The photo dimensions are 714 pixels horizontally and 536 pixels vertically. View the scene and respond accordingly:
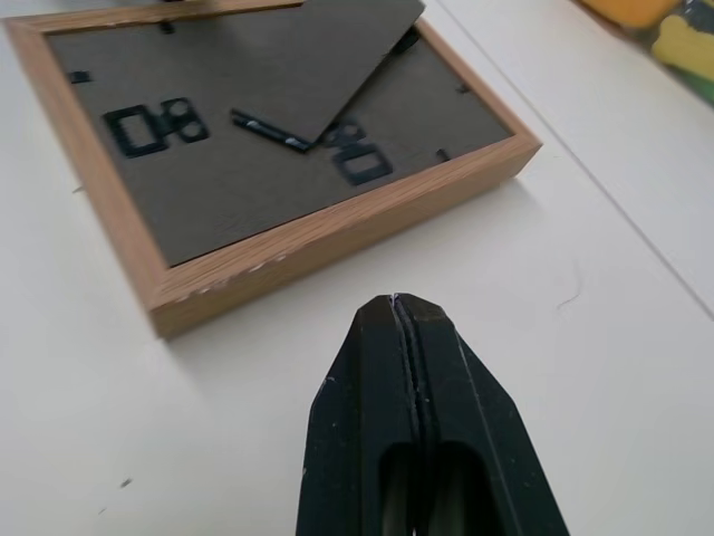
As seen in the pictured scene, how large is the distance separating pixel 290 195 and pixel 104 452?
0.092 meters

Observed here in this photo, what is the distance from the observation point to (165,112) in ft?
0.487

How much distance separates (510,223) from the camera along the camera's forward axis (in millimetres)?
206

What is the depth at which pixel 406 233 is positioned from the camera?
0.187 m

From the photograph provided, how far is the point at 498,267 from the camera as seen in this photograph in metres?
0.191

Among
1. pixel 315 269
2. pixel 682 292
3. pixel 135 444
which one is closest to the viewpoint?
pixel 135 444

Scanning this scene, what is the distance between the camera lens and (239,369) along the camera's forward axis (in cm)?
14.1

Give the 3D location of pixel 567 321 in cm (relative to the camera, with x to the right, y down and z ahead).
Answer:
(9.2, 2.3, 18.8)

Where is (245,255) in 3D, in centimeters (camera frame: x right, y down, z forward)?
(-3.1, -0.4, 13.0)

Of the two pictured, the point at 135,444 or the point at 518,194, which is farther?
the point at 518,194

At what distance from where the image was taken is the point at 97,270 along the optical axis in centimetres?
14.5

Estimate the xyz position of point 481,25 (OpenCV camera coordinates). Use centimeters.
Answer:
(8.6, -16.2, 29.0)

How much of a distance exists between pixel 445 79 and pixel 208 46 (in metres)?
0.104

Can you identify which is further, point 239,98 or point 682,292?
point 682,292

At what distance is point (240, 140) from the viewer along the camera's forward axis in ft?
0.496

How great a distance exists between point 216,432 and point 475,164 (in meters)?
0.137

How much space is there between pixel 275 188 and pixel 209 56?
66 millimetres

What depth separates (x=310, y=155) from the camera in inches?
6.15

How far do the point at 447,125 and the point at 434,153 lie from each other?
2.0 centimetres

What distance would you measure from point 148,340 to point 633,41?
15.66 inches

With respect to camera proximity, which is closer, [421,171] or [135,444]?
[135,444]

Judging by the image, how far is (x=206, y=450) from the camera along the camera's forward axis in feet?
0.416

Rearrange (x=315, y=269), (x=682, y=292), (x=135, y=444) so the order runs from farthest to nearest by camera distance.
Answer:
(x=682, y=292), (x=315, y=269), (x=135, y=444)
